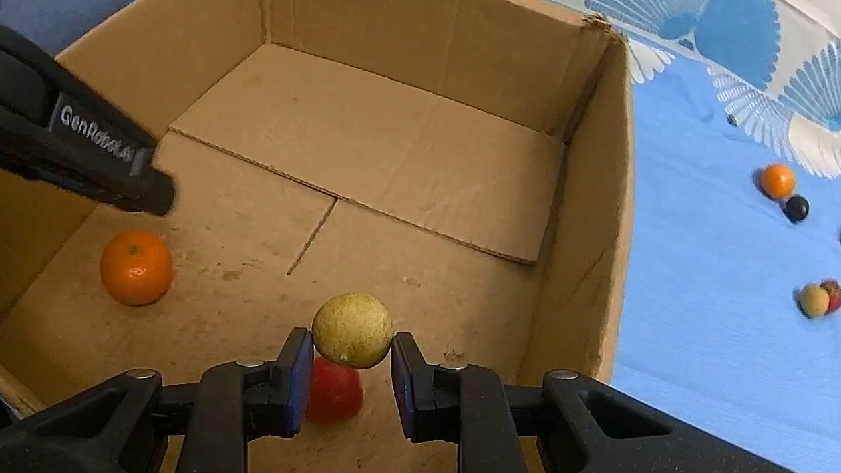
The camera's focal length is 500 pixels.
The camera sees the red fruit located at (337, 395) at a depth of 19.9 cm.
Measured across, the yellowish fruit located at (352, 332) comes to 2.3 cm.
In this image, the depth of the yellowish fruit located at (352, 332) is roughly 13.4 cm.
